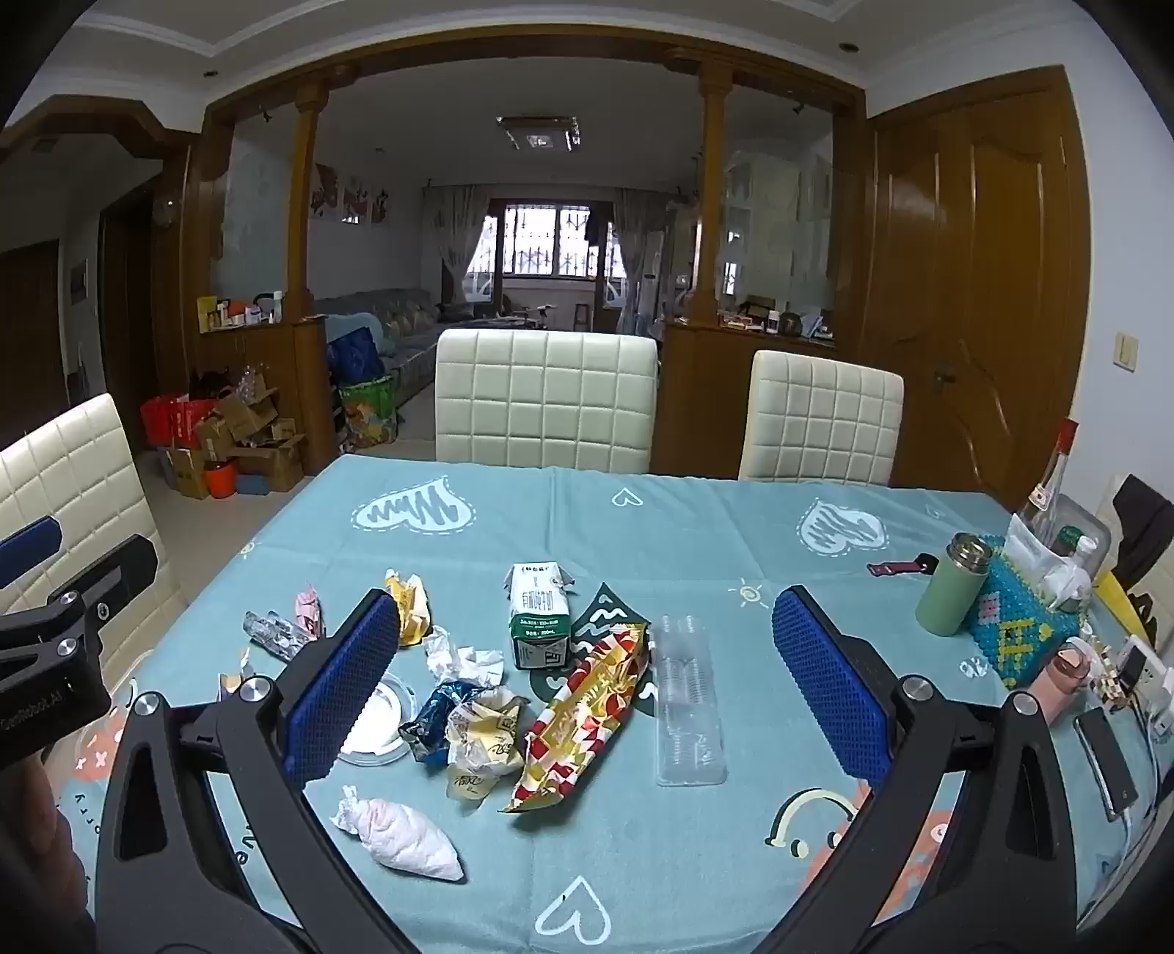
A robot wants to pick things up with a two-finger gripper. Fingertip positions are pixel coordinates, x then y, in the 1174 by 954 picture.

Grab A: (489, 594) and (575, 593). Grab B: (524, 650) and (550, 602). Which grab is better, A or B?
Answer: A

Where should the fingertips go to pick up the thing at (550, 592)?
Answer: [[499, 624], [576, 618]]

